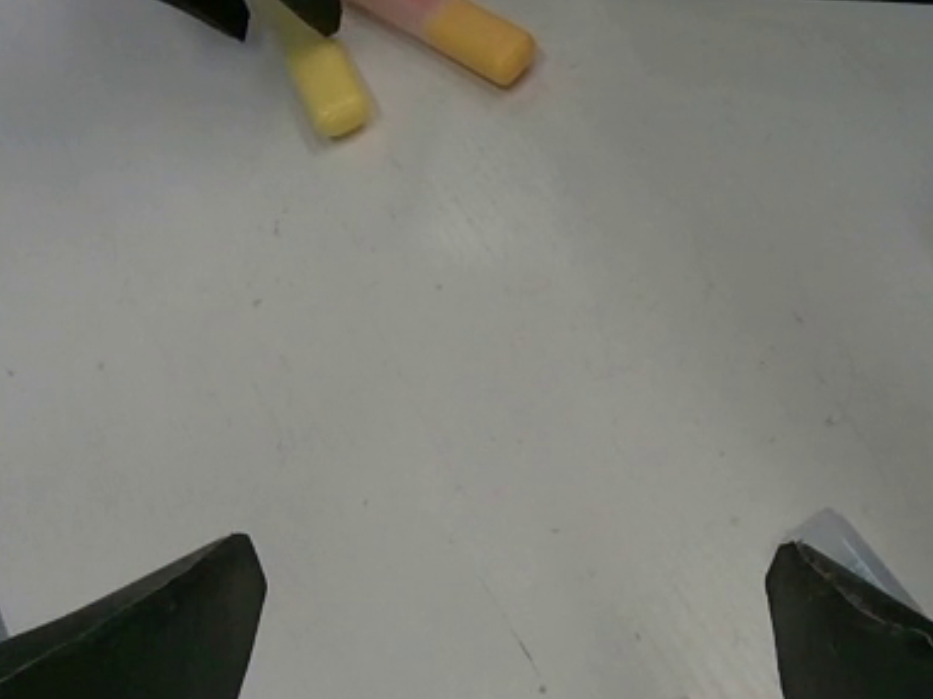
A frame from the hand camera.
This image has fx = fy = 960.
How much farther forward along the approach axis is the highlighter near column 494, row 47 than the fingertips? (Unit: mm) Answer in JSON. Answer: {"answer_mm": 278}
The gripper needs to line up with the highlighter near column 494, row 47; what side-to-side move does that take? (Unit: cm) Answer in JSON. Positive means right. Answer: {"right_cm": -1.8}
